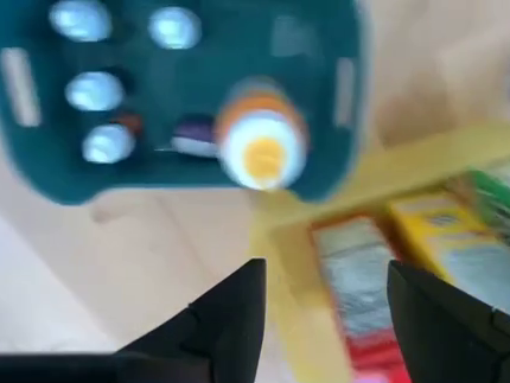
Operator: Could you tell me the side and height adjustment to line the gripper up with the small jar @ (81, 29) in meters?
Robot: 0.102 metres to the left, 0.072 metres up.
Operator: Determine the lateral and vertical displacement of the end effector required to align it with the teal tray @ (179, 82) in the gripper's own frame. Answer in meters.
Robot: 0.075 metres to the left, 0.048 metres up.
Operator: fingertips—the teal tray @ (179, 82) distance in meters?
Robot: 0.157 metres.
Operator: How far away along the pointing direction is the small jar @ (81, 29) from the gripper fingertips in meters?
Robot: 0.085 metres.
